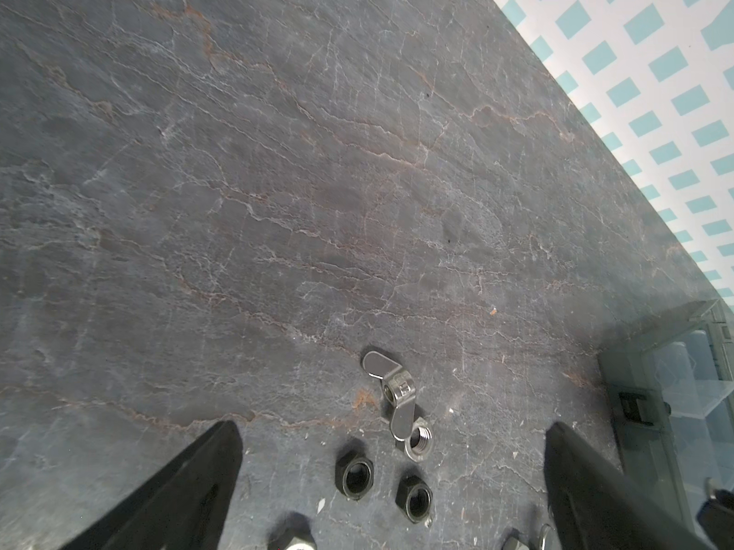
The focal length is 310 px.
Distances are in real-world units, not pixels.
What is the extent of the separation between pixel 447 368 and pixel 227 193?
0.19 meters

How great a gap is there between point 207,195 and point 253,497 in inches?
6.31

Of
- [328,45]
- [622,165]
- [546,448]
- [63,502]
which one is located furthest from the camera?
[622,165]

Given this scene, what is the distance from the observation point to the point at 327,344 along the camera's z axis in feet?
0.67

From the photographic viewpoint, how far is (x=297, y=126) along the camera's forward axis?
0.22 m

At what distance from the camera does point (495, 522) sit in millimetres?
236

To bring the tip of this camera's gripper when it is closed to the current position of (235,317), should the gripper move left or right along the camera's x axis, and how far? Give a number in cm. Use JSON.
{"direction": "left", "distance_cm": 8.1}

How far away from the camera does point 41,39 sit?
16.8cm

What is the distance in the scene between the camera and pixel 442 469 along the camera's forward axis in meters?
0.22

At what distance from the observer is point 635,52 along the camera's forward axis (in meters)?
0.36

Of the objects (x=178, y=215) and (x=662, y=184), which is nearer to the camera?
(x=178, y=215)

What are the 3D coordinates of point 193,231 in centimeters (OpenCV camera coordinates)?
(-9.8, -2.3, 18.3)

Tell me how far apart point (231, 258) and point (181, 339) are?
0.158 feet

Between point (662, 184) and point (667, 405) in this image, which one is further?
point (662, 184)

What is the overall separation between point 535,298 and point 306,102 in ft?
0.87

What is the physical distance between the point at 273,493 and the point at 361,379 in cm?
7.5

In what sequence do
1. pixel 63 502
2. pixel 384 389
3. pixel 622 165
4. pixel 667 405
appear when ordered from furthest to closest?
pixel 622 165
pixel 667 405
pixel 384 389
pixel 63 502

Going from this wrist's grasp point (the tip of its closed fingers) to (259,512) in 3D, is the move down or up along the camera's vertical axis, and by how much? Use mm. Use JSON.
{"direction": "down", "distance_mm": 71}

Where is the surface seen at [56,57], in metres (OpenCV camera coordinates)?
(-0.161, -0.106, 0.169)

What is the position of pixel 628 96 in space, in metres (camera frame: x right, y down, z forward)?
(0.371, -0.236, 0.401)

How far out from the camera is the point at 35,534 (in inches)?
5.53

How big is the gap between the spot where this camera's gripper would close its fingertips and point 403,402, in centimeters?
11.4

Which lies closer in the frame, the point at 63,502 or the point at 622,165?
the point at 63,502

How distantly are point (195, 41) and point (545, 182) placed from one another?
34.9 centimetres

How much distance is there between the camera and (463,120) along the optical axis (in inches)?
11.70

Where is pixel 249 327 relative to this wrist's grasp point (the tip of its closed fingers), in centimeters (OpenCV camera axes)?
(-7.4, -2.0, 9.1)

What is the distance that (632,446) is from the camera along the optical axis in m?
0.30
